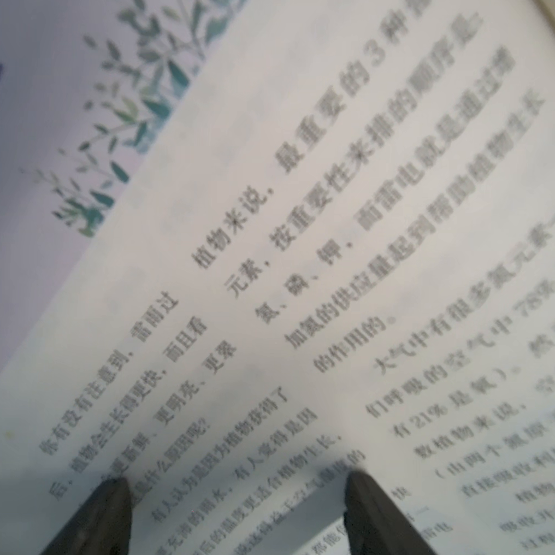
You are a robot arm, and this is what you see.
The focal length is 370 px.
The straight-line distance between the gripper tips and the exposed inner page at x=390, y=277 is 6 cm.
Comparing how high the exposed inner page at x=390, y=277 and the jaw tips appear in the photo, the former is higher.
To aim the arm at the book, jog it 0 cm to the right and 6 cm up.
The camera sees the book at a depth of 7 cm.
